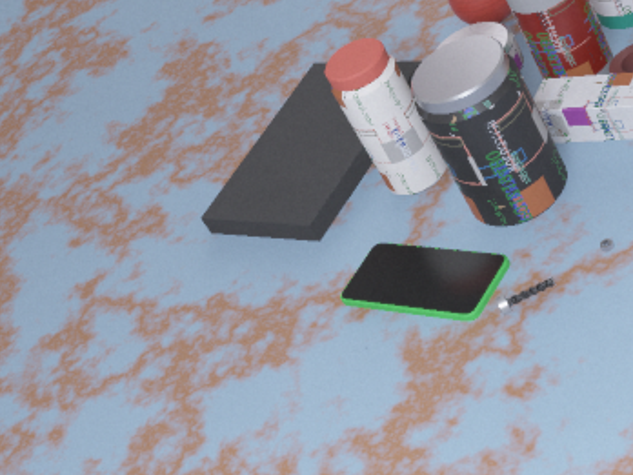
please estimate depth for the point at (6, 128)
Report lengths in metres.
1.85 meters
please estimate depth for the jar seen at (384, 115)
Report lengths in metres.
1.33 meters
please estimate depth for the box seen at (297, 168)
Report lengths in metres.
1.47 meters
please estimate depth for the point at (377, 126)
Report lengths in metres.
1.34 meters
